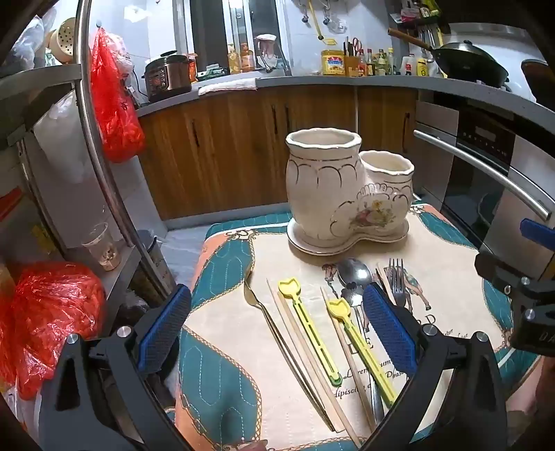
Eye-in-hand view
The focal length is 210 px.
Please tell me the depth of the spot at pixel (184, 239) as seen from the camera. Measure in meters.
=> 1.21 m
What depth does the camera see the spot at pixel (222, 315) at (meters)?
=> 0.22 m
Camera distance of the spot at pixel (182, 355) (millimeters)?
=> 175 mm
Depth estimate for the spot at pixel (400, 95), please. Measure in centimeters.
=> 56 cm
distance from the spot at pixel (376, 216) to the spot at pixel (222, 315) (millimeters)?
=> 218 mm
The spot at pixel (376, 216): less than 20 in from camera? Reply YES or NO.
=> YES
